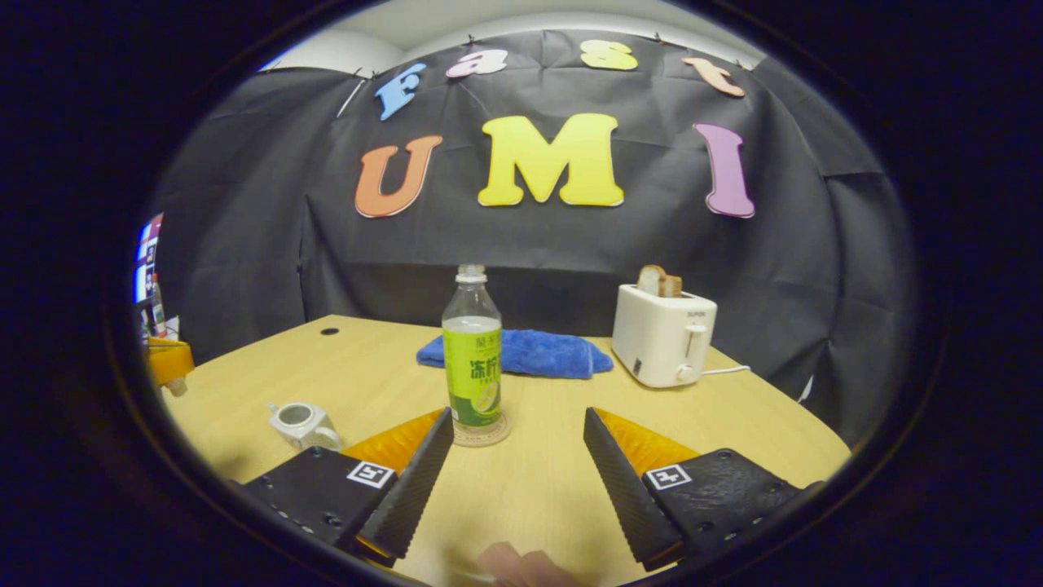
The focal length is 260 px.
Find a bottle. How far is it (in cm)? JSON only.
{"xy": [468, 316], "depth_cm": 24.9}
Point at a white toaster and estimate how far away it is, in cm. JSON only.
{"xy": [664, 324], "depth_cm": 34.8}
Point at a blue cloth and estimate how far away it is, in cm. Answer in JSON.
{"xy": [538, 353], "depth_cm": 47.0}
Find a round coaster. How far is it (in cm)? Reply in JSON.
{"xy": [476, 437], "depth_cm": 25.9}
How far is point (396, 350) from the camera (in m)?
0.513
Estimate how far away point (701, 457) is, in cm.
6.4
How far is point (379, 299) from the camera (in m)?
0.726
